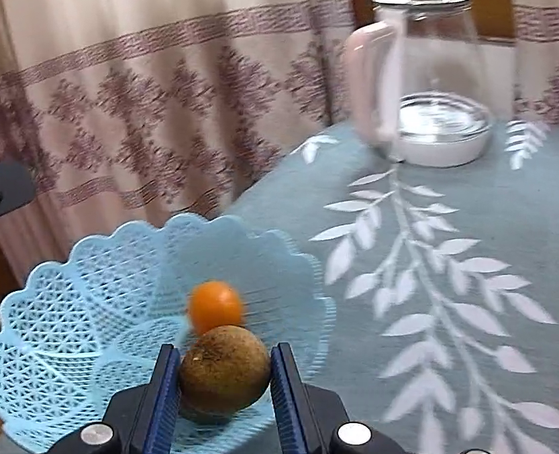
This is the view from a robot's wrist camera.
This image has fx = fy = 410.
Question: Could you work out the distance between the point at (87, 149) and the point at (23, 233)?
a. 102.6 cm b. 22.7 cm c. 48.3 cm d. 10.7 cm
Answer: c. 48.3 cm

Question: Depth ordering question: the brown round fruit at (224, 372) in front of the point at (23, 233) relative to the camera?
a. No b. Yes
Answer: b. Yes

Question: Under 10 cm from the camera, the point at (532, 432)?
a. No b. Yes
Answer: a. No

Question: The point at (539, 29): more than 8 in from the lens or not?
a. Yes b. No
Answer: a. Yes

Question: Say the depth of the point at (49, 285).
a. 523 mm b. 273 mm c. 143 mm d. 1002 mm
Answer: b. 273 mm

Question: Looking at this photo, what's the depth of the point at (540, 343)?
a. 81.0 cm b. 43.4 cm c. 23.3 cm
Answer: c. 23.3 cm

